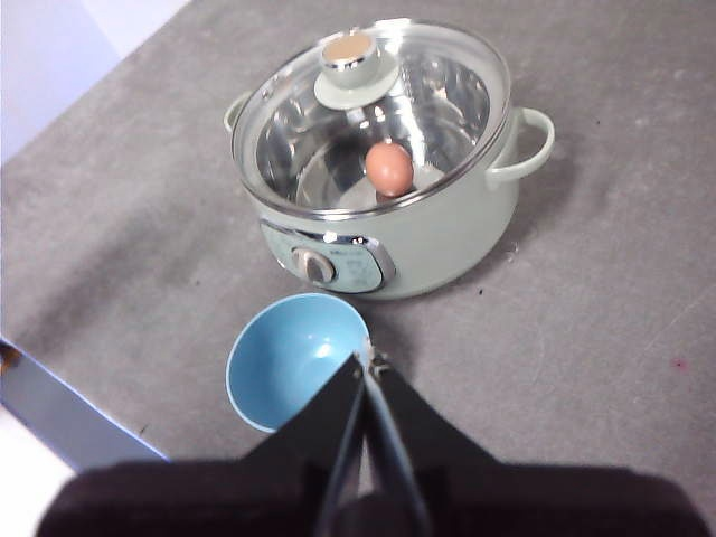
left or right of the gripper, the lid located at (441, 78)?
Answer:
right
left or right of the gripper, the egg?
Answer:
right
How much reach is still needed along the approach axis to get level with the lid? Use cm.
Answer:
37.3
Along the approach axis only, how far from the fingertips to the egg? Use cm.
Answer:
33.7
